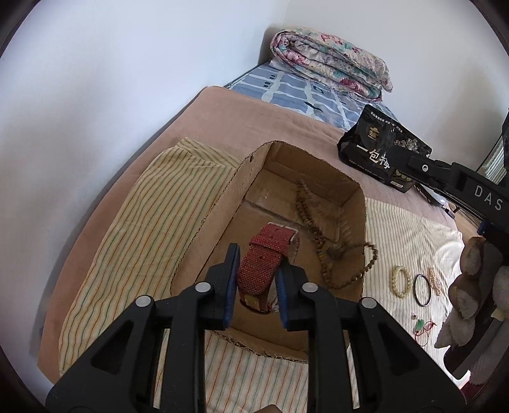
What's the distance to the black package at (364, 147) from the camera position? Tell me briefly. The black package at (364, 147) sits about 15.0in away.
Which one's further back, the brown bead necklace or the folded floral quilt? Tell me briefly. It's the folded floral quilt.
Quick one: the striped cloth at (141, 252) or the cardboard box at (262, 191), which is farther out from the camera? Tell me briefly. It would be the cardboard box.
